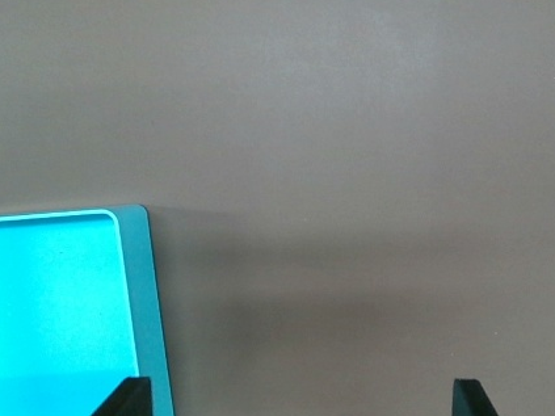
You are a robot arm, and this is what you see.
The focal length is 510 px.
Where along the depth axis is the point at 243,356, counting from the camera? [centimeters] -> ~62.3 cm
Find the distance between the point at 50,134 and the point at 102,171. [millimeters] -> ~71 mm
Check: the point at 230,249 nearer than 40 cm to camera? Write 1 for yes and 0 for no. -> 0
